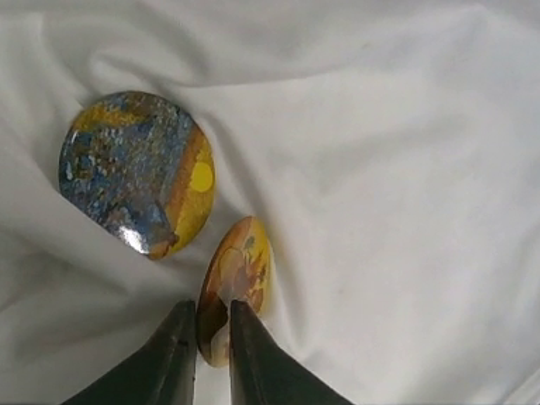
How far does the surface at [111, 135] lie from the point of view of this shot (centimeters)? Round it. Around 14 centimeters
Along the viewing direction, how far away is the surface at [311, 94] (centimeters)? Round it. Around 17 centimeters
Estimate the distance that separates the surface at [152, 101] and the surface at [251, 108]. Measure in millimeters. Around 30 millimeters
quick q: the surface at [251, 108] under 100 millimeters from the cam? No
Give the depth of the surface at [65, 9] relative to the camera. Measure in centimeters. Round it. Around 13 centimeters
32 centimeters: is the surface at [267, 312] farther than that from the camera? No
